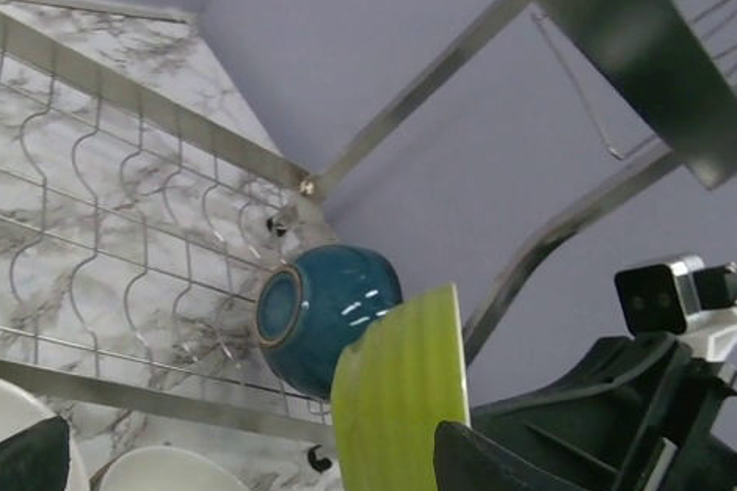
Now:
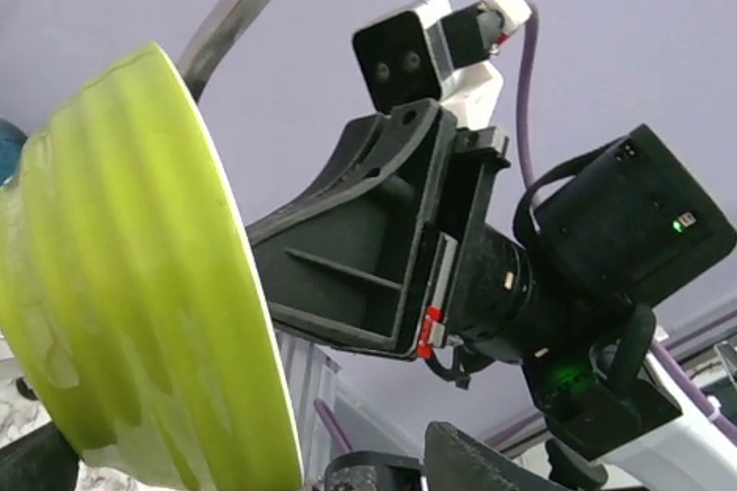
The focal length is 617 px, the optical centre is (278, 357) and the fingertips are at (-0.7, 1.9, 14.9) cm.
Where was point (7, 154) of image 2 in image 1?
[373, 276]
